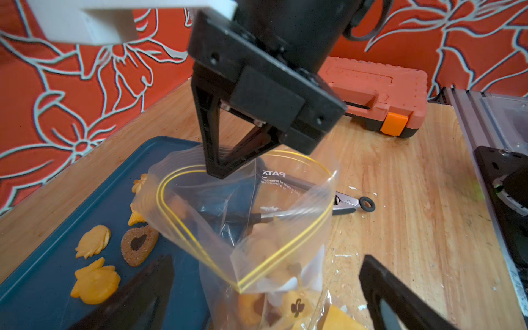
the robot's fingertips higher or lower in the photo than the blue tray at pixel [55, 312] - Higher
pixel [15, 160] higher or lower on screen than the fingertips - Higher
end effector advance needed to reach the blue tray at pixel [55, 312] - 5.5 centimetres
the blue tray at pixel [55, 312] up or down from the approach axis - Down
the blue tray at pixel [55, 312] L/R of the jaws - Left
